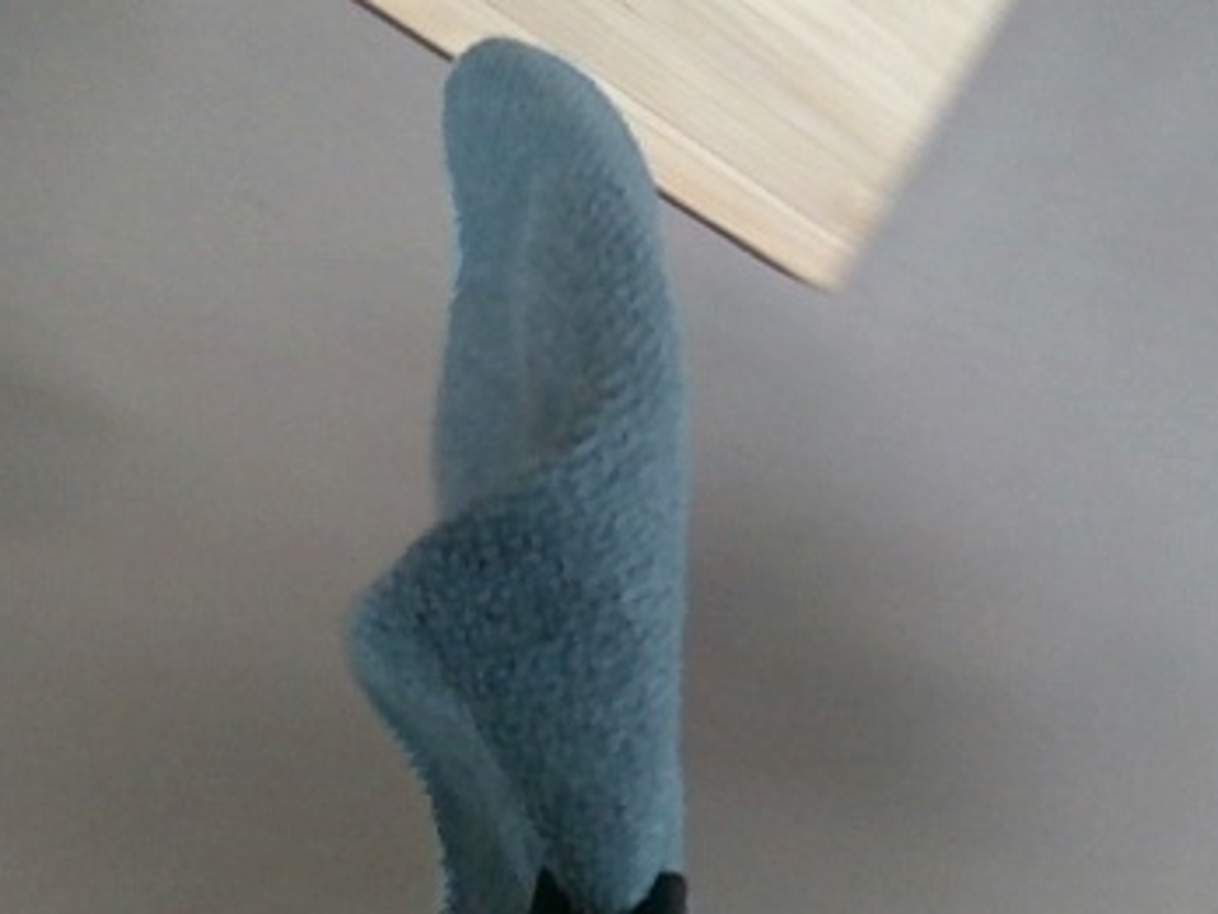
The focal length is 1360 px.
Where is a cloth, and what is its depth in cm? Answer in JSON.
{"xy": [516, 649], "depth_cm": 14.4}
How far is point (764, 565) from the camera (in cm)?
54.1
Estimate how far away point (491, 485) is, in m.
0.14
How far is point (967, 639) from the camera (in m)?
0.60
